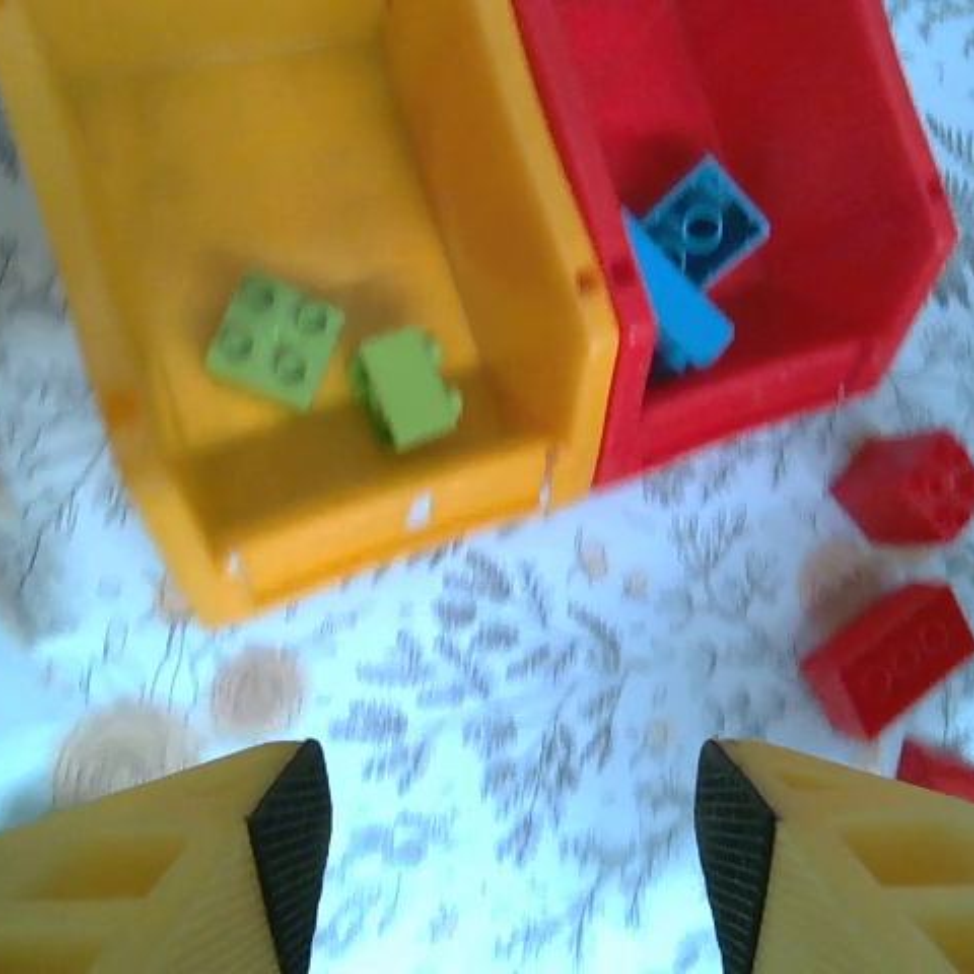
When the orange-yellow bin at (x=512, y=264) is moved to the red bin at (x=897, y=163), does it go right or left in the photo?
Answer:
right
Does a forward move of 9.1 centimeters take the gripper's fingertips past the orange-yellow bin at (x=512, y=264)?
Answer:
No.
